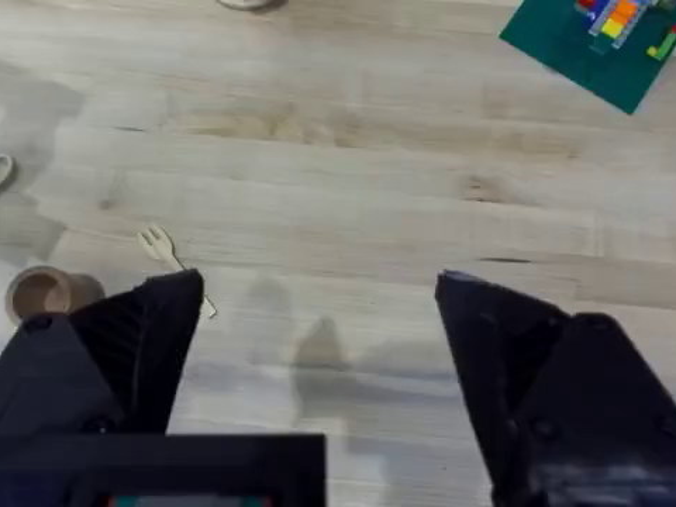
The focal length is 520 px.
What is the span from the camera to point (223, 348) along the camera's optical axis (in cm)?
49.2

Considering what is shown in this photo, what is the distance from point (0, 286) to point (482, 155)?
50.1 cm

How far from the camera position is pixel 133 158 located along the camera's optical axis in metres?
0.524

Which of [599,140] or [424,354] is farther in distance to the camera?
[599,140]

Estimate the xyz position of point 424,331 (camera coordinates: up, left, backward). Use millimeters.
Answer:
(-75, -83, -500)

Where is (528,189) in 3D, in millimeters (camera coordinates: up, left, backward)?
(65, -193, -529)

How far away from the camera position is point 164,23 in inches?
21.86

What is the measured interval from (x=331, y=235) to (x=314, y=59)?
195 millimetres

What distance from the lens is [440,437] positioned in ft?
1.584

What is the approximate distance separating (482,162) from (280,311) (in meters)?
0.255

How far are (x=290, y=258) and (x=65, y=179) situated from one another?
24.8 centimetres

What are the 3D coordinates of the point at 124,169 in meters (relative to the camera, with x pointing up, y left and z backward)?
(0.087, 0.220, -0.522)

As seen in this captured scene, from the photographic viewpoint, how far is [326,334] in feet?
1.629

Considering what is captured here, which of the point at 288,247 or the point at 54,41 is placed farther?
the point at 54,41

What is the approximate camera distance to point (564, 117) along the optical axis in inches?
21.44

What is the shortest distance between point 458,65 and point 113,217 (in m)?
0.394

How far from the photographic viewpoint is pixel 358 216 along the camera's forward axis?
519 mm

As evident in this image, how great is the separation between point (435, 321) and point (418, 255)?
0.218 feet

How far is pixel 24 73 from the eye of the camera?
540mm

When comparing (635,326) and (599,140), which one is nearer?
(635,326)

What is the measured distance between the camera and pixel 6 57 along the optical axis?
54.3cm
